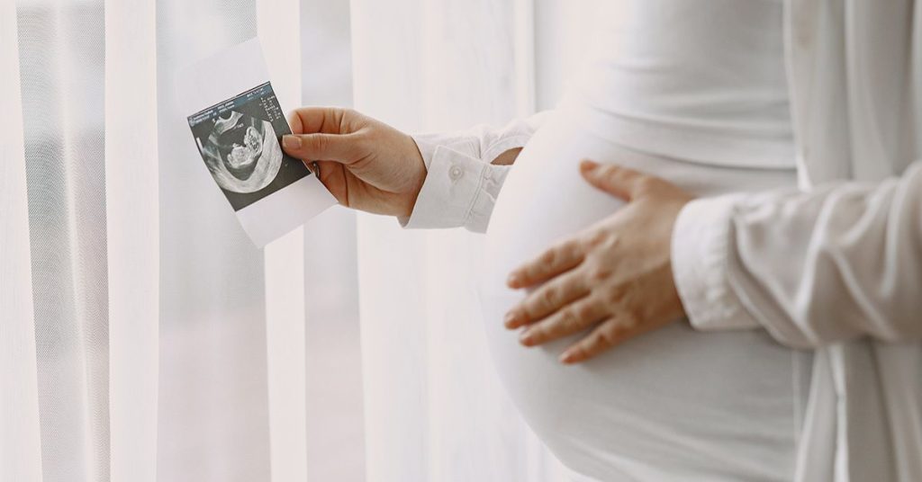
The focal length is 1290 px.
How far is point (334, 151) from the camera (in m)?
1.09
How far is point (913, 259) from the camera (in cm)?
75.7
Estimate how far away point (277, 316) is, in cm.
127.5
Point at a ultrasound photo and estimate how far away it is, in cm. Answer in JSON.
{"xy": [246, 146], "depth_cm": 105.0}
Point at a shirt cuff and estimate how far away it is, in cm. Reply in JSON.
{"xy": [707, 264], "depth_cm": 79.9}
